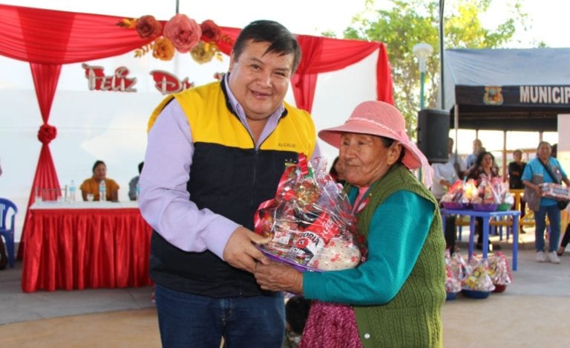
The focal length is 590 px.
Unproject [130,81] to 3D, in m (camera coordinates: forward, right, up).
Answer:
(8.01, -2.11, 1.26)

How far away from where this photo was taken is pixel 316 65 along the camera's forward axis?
910 centimetres

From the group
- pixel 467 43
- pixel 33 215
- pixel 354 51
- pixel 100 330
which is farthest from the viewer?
pixel 467 43

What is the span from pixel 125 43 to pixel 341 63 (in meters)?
3.33

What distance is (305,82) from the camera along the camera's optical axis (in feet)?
29.6

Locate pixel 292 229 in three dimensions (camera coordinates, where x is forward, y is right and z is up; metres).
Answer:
(1.59, 0.02, -0.15)

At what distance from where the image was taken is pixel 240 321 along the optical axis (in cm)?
183

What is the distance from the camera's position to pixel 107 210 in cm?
594

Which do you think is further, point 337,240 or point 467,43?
point 467,43

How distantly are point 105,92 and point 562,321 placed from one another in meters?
6.08

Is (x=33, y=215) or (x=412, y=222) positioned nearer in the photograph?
(x=412, y=222)

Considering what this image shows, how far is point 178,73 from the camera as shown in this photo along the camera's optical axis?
8266 millimetres

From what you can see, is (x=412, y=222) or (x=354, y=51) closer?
(x=412, y=222)

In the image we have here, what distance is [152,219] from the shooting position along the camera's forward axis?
1.68 m

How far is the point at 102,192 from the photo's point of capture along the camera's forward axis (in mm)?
6699

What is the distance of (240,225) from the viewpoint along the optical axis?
1661 mm

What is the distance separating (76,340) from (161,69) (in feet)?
15.5

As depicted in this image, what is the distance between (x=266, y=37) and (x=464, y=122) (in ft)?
41.6

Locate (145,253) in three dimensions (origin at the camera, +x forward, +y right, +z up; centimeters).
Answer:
(613, -145, -83)

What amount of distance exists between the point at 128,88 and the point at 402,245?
7032mm

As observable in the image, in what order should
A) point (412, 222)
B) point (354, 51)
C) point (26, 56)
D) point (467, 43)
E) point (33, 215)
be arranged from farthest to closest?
point (467, 43) > point (354, 51) > point (26, 56) > point (33, 215) > point (412, 222)

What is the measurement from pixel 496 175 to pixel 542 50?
4.16 metres

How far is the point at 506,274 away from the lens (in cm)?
612
